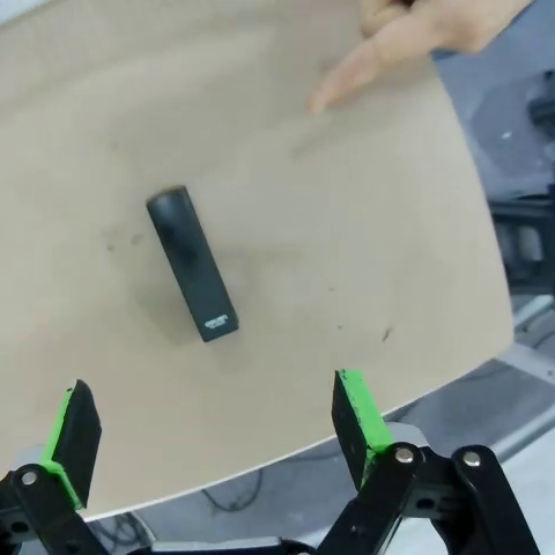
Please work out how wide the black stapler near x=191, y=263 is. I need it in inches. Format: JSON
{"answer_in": 1.2}
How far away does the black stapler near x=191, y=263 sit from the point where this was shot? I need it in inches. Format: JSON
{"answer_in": 11.1}
